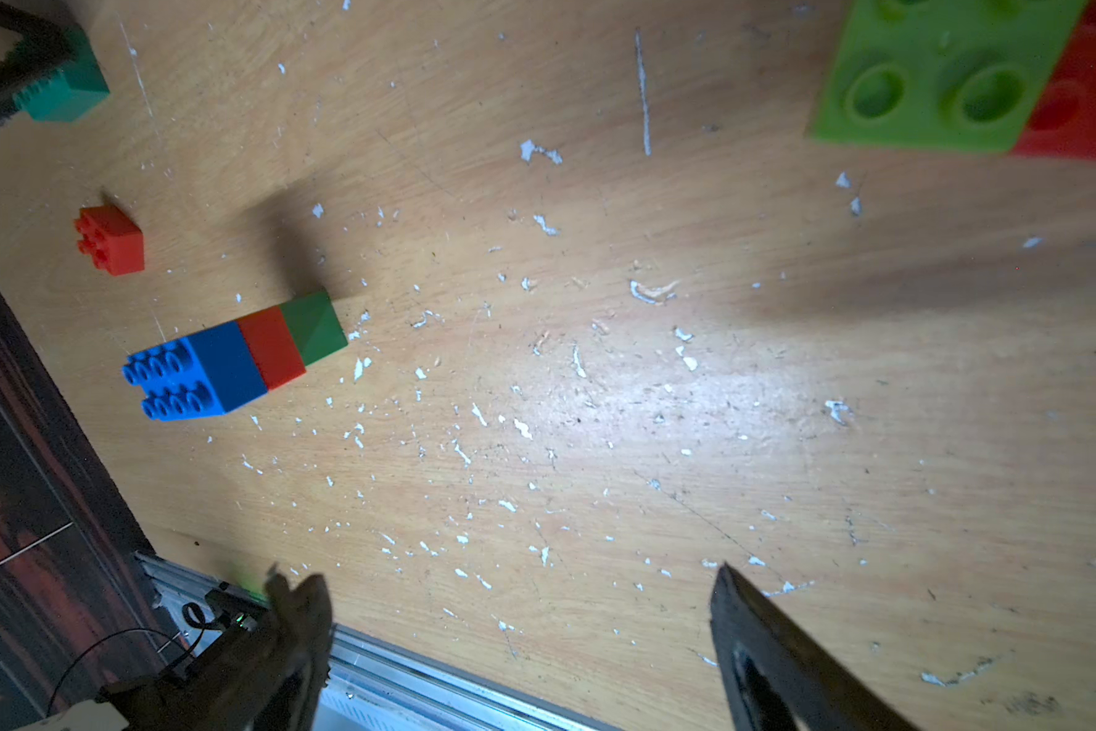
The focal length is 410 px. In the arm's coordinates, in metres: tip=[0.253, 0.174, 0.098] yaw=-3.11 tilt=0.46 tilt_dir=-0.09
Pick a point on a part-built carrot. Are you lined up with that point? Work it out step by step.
Part-built carrot: at (948, 78)
Spot straight below the gripper: (613, 405)
Offset right in the image ≈ 0.060 m
Offset up in the image ≈ 0.097 m
Image right, in the arm's axes = (cos(yaw), sin(yaw)) = (cos(-3.11), sin(-3.11)) = (-1.000, -0.032)
Image up, in the arm's axes = (-sin(yaw), cos(yaw)) = (0.032, -1.000)
Move = offset right * image right + offset up * image up = 0.060 * (-1.000, -0.032) + 0.097 * (0.032, -1.000) = (-0.057, -0.099) m
Target = tip + move = (0.253, 0.174) + (-0.057, -0.099) = (0.196, 0.075) m
Length of the move = sqrt((-0.057)^2 + (-0.099)^2) = 0.114 m
Lined up (within 0.02 m)? 0.114 >= 0.02, so no
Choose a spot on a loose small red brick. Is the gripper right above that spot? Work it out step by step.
Loose small red brick: at (109, 237)
Spot straight below the gripper: (613, 405)
Offset right in the image ≈ -0.336 m
Offset up in the image ≈ 0.043 m
Image right, in the arm's axes = (cos(yaw), sin(yaw)) = (cos(-3.11), sin(-3.11)) = (-1.000, -0.032)
Image up, in the arm's axes = (-sin(yaw), cos(yaw)) = (0.032, -1.000)
Move = offset right * image right + offset up * image up = -0.336 * (-1.000, -0.032) + 0.043 * (0.032, -1.000) = (0.337, -0.032) m
Target = tip + move = (0.253, 0.174) + (0.337, -0.032) = (0.590, 0.142) m
Length of the move = sqrt(0.337^2 + (-0.032)^2) = 0.339 m
Lined up (within 0.02 m)? 0.339 >= 0.02, so no
